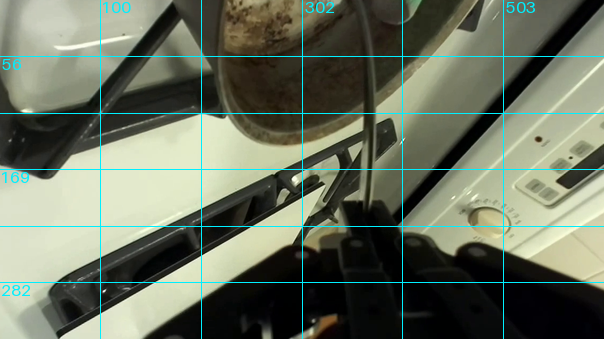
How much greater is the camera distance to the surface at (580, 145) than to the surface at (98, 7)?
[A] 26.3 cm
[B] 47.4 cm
A
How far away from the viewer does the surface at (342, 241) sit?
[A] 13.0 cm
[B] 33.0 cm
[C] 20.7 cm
A
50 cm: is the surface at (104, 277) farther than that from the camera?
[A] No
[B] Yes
A
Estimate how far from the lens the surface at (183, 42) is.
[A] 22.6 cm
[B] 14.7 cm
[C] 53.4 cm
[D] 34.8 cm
A
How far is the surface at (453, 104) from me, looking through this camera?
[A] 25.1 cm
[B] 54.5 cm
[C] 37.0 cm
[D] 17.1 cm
B
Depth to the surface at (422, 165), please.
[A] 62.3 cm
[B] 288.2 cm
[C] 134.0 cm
A
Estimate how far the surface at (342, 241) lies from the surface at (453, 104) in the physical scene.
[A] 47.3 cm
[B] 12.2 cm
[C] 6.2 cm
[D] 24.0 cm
A
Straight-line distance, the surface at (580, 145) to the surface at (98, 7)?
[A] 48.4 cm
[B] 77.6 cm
A
